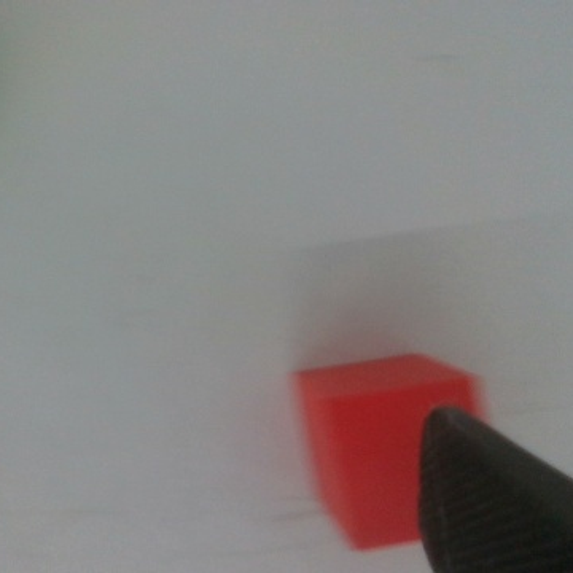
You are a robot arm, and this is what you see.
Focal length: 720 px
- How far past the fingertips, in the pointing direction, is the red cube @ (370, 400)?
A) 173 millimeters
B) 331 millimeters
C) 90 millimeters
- C
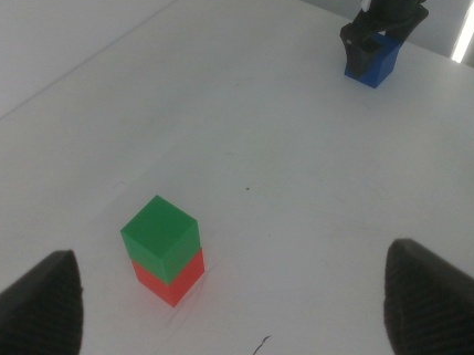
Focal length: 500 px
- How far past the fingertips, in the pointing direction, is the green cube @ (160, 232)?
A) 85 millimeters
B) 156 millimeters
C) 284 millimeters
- C
